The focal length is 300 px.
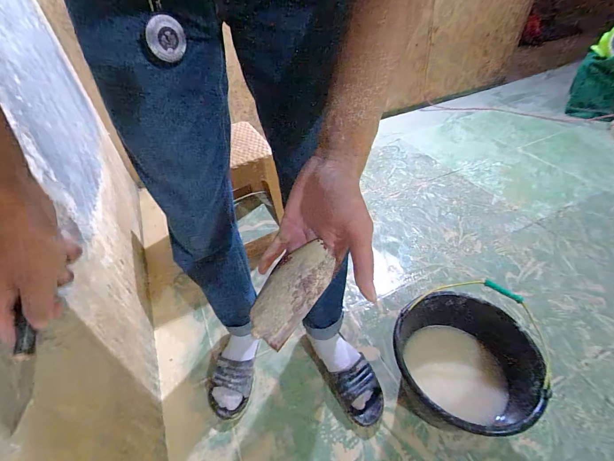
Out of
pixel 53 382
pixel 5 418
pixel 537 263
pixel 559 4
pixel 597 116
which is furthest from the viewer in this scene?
pixel 559 4

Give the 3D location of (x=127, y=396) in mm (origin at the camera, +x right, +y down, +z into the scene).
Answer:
(-353, 327, 592)

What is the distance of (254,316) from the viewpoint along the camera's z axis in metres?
0.283

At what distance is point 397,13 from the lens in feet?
0.868

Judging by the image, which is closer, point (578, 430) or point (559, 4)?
point (578, 430)

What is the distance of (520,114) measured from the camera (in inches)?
60.75

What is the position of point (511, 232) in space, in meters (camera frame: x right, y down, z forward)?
(0.746, 0.006, 1.099)

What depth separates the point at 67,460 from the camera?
1.265 feet

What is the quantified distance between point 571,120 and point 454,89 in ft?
2.354

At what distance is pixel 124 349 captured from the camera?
0.663 metres

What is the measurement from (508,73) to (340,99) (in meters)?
1.935

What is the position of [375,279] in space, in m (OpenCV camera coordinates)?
(0.235, 0.168, 1.036)

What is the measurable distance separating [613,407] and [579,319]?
22.7cm

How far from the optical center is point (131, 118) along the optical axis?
0.415 meters

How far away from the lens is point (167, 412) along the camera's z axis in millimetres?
741

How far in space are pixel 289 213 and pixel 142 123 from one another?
0.273 metres

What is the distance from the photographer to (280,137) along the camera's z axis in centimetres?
47.4

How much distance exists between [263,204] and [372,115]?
1.022 metres

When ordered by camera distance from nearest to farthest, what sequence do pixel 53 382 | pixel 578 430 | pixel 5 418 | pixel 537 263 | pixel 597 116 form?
pixel 5 418 < pixel 53 382 < pixel 578 430 < pixel 537 263 < pixel 597 116

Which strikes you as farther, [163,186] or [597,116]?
[597,116]

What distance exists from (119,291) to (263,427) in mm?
489

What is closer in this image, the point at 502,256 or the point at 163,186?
the point at 163,186

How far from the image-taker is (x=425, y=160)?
143.4cm
